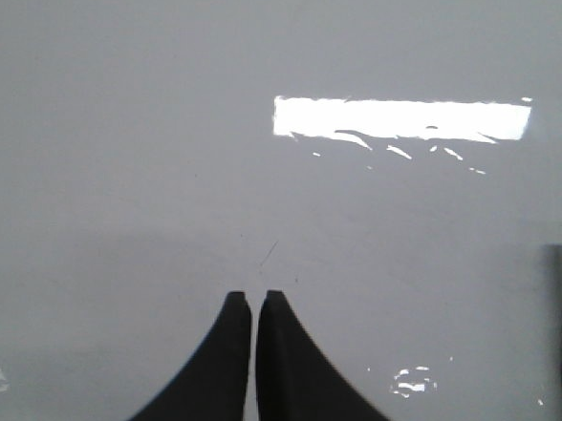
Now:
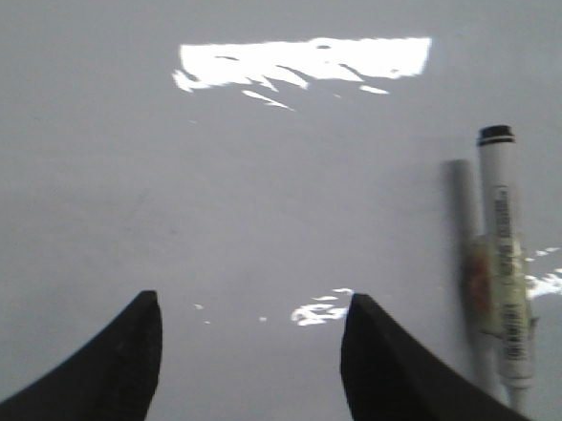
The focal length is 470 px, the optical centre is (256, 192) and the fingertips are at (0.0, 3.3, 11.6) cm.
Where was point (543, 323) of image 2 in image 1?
out of view
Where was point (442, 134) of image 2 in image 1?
[542, 215]
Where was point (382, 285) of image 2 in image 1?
[483, 359]
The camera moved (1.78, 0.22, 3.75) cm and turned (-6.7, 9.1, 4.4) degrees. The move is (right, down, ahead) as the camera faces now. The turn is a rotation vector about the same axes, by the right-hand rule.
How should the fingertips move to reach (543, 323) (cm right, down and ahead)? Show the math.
In image 1: out of view, so can't triangulate
Estimated depth: about 23.5 cm
Right of the camera: about 14.2 cm
Down from the camera: about 6.5 cm
From the fingertips = (right, down, depth) - fingertips = (14.2, 6.5, 23.5) - (0.0, 3.3, 11.6) = (14.2, 3.2, 11.9) cm
Would the fingertips close on that exact spot? no
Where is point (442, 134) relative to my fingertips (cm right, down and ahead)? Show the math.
In image 1: (542, 215)
Lens distortion: small
With the camera's turn undone = (542, 215) rotated by (6.7, -9.1, -4.4) degrees = (448, 143)
Disparity in y = 143 - 134 = 9 px, too small to triangulate
Estimated depth: about 23.7 cm
Right of the camera = (x - centre x) * depth / focal length = (442 - 256) * 23.7 / 470 = 9.4 cm
Down from the camera = (y - centre y) * depth / focal length = (134 - 192) * 23.7 / 470 = -2.9 cm
From the fingertips = (right, down, depth) - fingertips = (9.4, -2.9, 23.7) - (0.0, 3.3, 11.6) = (9.4, -6.2, 12.1) cm
Would the fingertips close on that exact spot? no
